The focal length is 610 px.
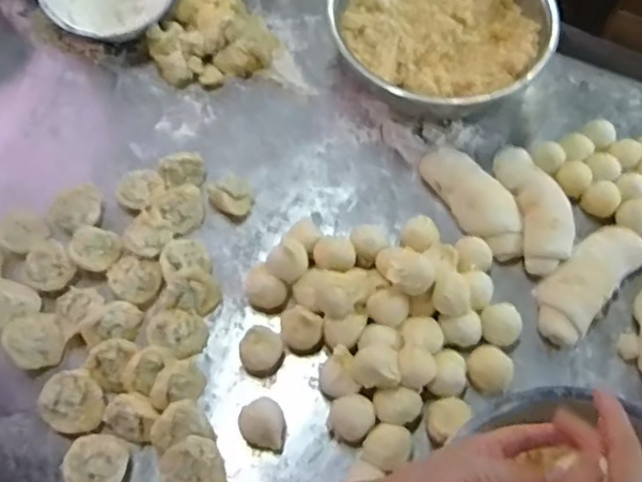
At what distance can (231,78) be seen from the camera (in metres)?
0.853

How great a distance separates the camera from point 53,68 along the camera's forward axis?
2.856 ft

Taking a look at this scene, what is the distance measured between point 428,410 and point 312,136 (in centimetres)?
39.6

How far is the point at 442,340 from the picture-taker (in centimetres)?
65.8

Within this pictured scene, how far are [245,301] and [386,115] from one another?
1.051 ft

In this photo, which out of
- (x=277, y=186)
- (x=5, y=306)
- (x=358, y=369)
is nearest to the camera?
(x=358, y=369)

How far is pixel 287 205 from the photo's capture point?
2.523 feet

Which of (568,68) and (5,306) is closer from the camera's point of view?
(5,306)

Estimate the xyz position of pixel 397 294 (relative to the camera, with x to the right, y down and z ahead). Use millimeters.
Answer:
(84, 58, 658)

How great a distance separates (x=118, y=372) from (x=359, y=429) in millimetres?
256

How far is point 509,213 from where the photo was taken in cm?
71.0

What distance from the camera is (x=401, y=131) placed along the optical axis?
2.684 ft

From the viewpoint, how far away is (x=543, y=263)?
0.697 m

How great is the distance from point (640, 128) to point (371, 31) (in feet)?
1.273

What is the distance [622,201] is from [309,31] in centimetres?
49.9

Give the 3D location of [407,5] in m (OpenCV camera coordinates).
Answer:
(0.119, -0.320, 0.826)

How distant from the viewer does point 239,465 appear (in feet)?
2.065

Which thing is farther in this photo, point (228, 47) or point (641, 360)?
point (228, 47)

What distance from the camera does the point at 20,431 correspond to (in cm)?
64.2

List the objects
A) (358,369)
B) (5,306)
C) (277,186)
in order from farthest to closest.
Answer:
(277,186), (5,306), (358,369)

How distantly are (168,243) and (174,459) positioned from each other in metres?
0.240

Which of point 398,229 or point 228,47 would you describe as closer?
point 398,229

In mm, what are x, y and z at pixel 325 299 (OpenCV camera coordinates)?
(5, 60, 632)
